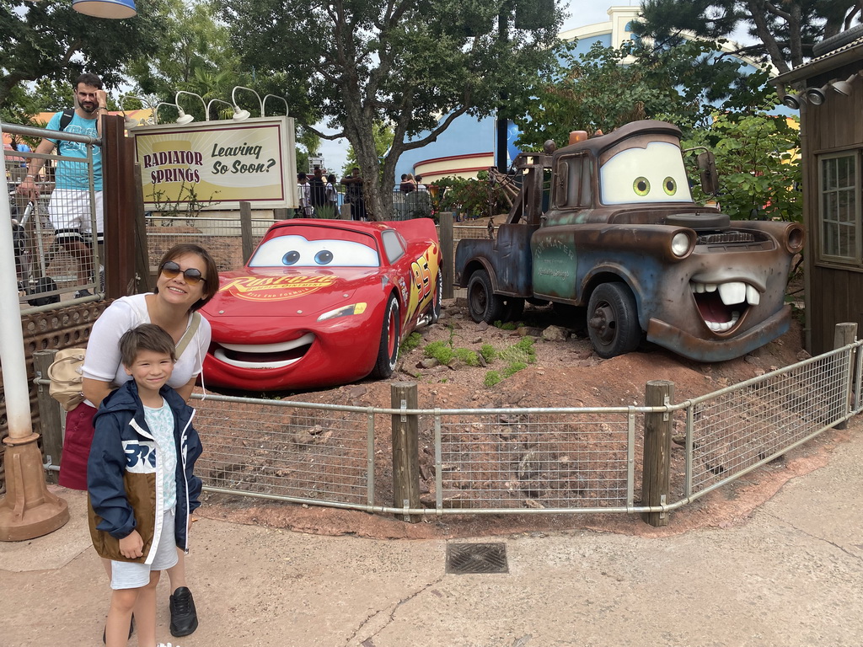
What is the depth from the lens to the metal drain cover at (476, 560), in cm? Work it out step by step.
Opposite edges: (445, 558), (507, 558)
Real size across the line of sight ≈ 31.0 cm
Apparent size = 507 - 445 = 62 px
Focal length ≈ 710 px
Distance = focal length × real size / apparent size = 710 × 31.0 / 62 = 355.0 cm
